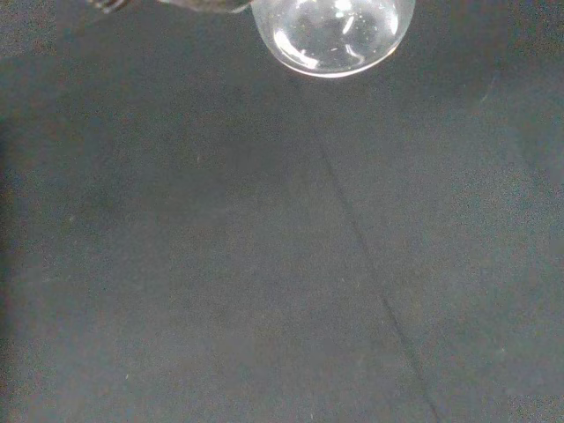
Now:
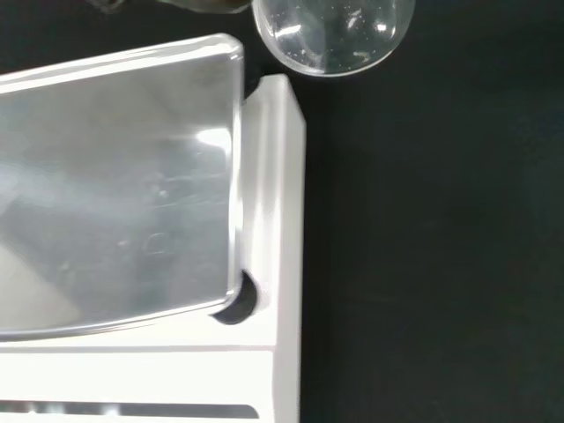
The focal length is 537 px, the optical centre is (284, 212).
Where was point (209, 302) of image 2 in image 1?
out of view
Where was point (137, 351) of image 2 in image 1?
out of view
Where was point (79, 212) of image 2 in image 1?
out of view
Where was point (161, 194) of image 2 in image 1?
out of view
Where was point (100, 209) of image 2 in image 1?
out of view
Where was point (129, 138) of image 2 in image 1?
out of view
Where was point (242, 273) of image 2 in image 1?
out of view
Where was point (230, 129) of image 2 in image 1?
out of view
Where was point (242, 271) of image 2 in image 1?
out of view
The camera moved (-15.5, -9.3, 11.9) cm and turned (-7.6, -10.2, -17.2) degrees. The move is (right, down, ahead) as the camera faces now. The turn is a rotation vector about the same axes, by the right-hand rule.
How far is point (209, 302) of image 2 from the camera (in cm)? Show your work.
Match in image 1: out of view, so can't triangulate
Depth ≈ 23.5 cm
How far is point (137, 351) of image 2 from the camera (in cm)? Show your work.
Match in image 1: out of view, so can't triangulate
Depth ≈ 25.3 cm
